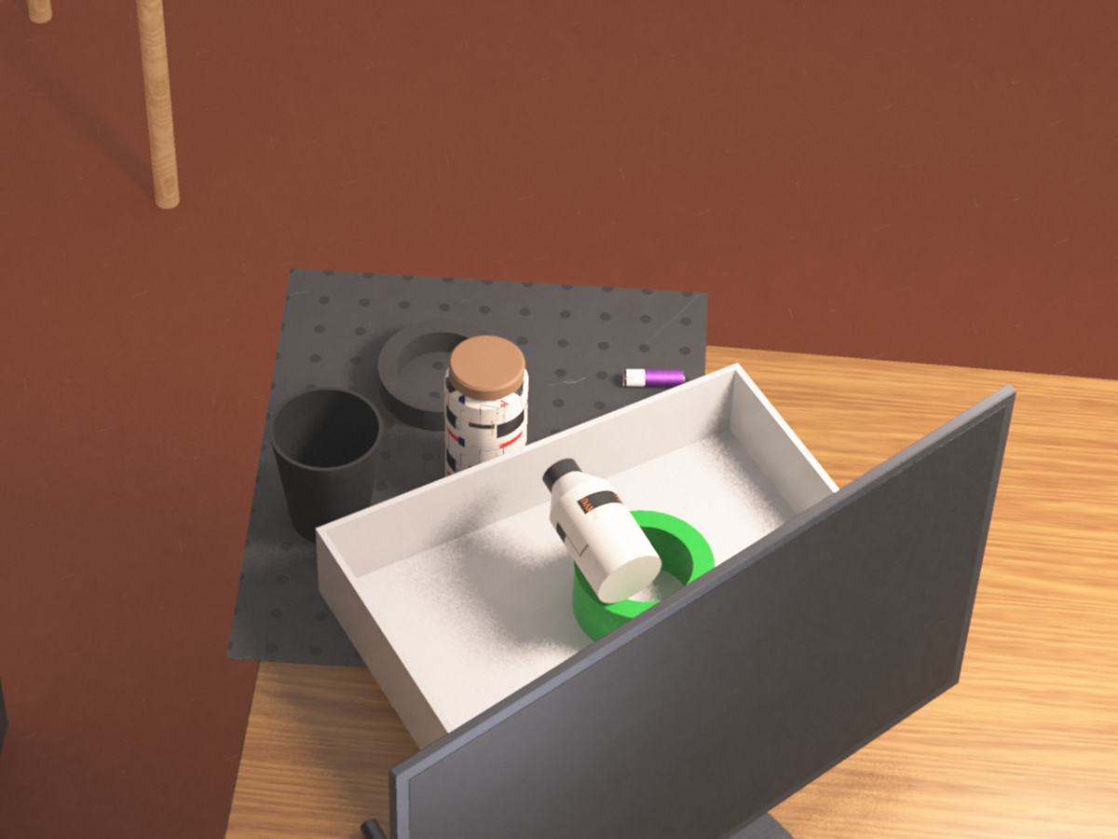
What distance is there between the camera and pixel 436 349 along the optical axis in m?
2.614

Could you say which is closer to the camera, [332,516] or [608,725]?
[608,725]

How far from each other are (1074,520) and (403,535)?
54.5cm

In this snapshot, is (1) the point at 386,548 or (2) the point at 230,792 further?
(2) the point at 230,792

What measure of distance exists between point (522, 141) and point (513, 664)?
1.465 m

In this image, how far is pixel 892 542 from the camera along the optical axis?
2066mm

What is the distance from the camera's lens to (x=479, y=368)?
241.1 cm

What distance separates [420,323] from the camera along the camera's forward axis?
260.5 centimetres

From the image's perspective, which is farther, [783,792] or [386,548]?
[386,548]

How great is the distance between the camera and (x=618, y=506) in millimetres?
2365

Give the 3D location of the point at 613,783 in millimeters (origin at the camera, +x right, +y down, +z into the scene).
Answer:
(35, 237, 2014)

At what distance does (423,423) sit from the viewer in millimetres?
2551

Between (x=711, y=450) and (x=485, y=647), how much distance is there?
10.91 inches

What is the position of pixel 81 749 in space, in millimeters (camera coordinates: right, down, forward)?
(-483, 333, 3130)

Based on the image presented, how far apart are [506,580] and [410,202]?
1299 millimetres

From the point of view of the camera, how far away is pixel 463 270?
360.5 centimetres

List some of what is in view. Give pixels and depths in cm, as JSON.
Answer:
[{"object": "battery", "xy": [653, 378], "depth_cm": 258.6}, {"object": "cup", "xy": [325, 455], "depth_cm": 248.6}]

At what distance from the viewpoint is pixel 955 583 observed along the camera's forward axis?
7.128 ft
